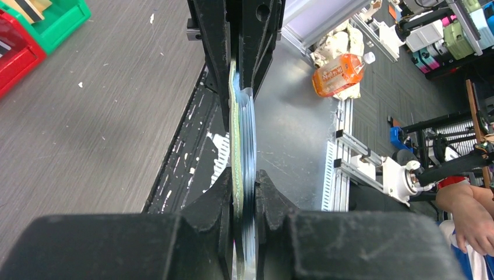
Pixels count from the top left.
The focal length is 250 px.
Q: Where's the red bin at (21, 58) relative to the claw, left or right?
A: Left.
Q: Work out how far the red bin at (21, 58) is from the camera's viewpoint.
A: 37.7 centimetres.
